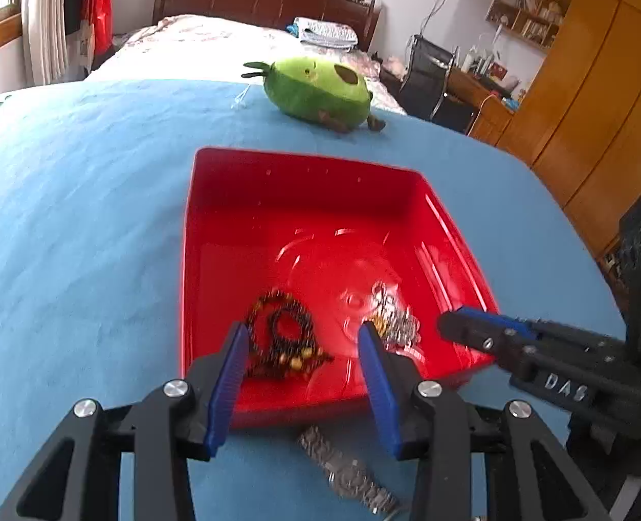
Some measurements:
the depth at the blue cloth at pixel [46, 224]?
22.7 cm
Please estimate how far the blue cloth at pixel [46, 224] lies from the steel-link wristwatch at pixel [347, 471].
35.3 cm
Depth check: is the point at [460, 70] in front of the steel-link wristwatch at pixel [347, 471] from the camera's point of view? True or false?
false
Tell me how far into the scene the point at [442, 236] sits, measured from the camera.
31.5 cm
